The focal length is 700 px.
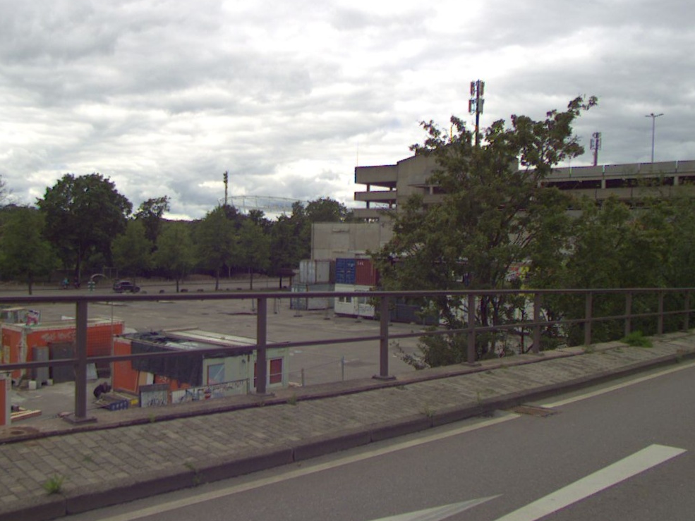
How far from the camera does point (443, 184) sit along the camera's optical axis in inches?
686

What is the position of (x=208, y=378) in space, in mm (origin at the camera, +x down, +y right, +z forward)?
(4313, -5248, 25868)

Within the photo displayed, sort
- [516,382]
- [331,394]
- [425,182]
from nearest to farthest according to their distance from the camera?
1. [516,382]
2. [425,182]
3. [331,394]

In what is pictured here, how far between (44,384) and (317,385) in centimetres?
1336

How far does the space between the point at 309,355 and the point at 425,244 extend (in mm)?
28094

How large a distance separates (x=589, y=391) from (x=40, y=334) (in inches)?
1156

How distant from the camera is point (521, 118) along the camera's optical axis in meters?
17.9

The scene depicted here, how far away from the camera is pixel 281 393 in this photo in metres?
29.2

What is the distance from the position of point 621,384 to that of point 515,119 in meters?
10.4

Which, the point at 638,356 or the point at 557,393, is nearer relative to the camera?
the point at 557,393

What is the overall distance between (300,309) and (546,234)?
59.2 meters

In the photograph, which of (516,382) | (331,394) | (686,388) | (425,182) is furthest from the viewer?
(331,394)

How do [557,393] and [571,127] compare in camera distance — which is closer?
[557,393]

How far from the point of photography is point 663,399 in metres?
9.10

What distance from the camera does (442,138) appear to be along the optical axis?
1865 cm

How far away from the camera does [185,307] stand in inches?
2955

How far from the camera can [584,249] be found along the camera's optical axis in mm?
17510

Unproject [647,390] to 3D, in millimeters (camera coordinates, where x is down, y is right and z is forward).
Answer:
(1612, 3796, 9749)

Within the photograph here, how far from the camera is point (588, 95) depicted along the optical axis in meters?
18.5

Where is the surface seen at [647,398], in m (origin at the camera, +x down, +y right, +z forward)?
(1.62, 3.58, 9.21)

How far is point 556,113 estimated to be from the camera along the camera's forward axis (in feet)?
63.4

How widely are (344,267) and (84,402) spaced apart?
4555 centimetres

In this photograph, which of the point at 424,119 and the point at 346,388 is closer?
the point at 424,119
